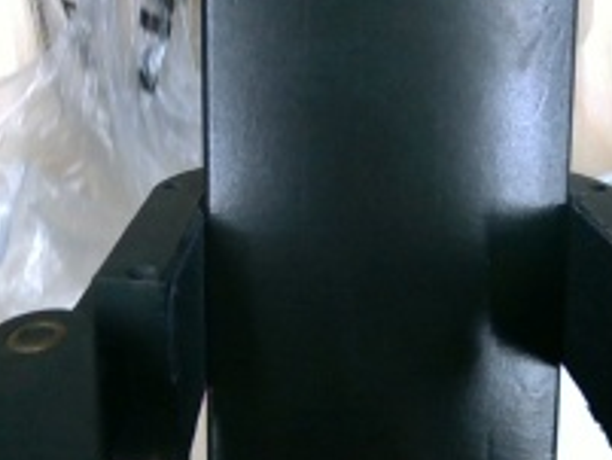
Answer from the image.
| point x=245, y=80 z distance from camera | 8.7 cm |
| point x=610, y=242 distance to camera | 7.9 cm |
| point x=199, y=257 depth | 8.7 cm |
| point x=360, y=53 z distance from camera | 8.6 cm |
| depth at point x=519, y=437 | 9.4 cm |
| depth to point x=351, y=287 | 9.1 cm |
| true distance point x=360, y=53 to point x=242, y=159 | 2.1 cm |
